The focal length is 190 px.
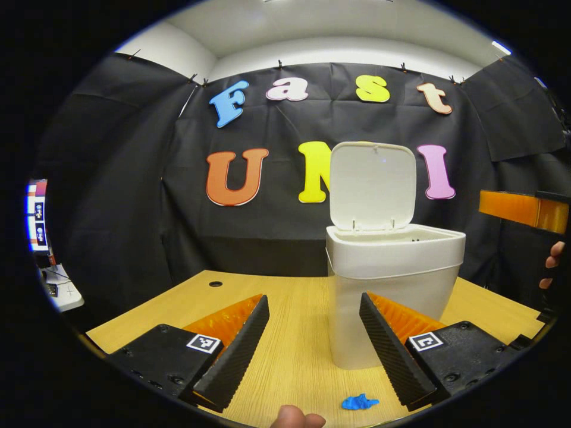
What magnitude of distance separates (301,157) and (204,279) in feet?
2.205

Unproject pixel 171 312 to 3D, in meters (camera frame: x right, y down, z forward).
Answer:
(-0.329, 0.294, 0.382)

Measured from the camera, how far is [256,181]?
30.63 inches

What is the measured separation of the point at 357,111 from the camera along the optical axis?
73.0cm

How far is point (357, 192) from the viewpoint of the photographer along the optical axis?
34.5 cm

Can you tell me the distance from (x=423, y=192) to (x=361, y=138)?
0.380 metres

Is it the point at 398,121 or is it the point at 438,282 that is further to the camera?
the point at 398,121

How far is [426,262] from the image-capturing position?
16.4 centimetres

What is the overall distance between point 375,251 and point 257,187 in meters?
0.660

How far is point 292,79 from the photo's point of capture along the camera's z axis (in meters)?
0.779

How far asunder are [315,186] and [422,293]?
615mm

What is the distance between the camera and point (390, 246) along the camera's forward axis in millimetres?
170

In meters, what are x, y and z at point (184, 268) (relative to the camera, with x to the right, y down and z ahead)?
(-0.513, 0.295, 0.812)

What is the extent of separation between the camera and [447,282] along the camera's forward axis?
0.162m

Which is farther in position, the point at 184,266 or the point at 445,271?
the point at 184,266

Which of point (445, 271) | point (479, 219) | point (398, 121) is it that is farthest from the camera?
point (398, 121)

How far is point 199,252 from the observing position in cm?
79.9

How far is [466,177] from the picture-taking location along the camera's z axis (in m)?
0.578

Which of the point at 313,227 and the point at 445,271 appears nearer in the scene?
the point at 445,271

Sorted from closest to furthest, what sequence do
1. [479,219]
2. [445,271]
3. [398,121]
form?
1. [445,271]
2. [479,219]
3. [398,121]

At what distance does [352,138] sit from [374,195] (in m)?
0.526

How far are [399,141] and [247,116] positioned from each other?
718 millimetres

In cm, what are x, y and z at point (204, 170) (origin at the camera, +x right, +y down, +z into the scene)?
(-37.7, -22.5, 80.3)
